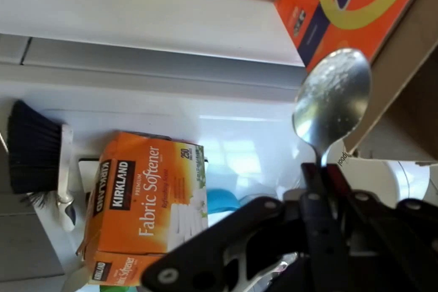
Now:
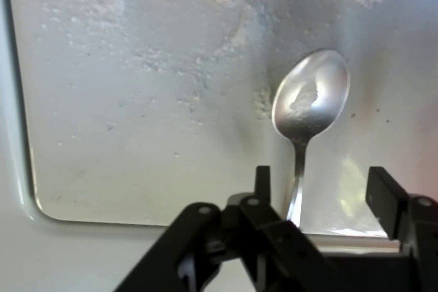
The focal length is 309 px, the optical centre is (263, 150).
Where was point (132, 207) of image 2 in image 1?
out of view
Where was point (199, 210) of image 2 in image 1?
on the gripper
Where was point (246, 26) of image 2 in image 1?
out of view
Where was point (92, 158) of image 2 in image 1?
out of view
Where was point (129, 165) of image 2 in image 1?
out of view
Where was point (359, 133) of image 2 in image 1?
out of view
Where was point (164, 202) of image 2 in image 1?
out of view
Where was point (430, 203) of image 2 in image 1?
on the gripper
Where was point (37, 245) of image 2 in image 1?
out of view
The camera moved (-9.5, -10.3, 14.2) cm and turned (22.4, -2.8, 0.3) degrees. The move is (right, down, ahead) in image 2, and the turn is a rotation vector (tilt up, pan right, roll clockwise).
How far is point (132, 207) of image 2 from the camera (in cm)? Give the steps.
In image 1: out of view, so can't triangulate
Estimated depth ≈ 17.4 cm
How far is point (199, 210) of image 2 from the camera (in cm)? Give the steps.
In image 1: it moves with the camera, so can't triangulate
Estimated depth ≈ 11.4 cm
